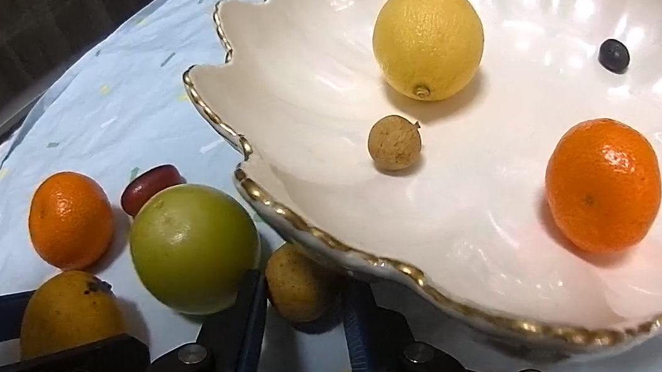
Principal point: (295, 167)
[request] What translation vector, in mm, points from the camera to the lemon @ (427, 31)? Axes: x right, y down, z forward.
[reply] (52, -62, 147)
[request] With the camera at the origin and axes x right, y down, z forward, what are the coordinates of the blueberry in mm?
[reply] (181, -71, 160)
